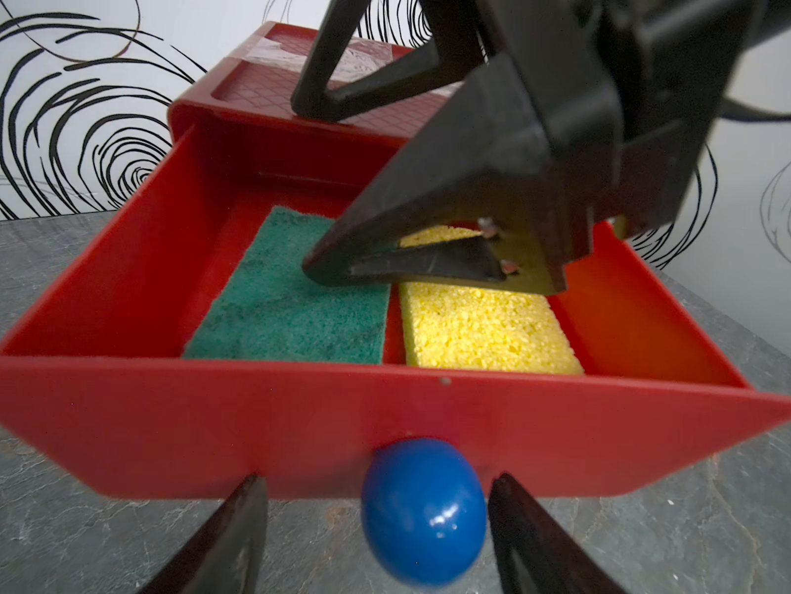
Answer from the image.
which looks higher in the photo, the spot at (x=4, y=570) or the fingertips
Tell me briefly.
In the photo, the fingertips appear higher than the spot at (x=4, y=570).
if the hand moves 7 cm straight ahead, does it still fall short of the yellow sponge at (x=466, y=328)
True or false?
false
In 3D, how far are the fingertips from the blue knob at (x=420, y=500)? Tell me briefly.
2.5 cm away.
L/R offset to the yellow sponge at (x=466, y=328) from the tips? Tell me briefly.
That's 3.6 cm to the right.
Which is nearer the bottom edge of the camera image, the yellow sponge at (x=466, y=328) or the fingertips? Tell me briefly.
The fingertips are closer to the bottom edge than the yellow sponge at (x=466, y=328).
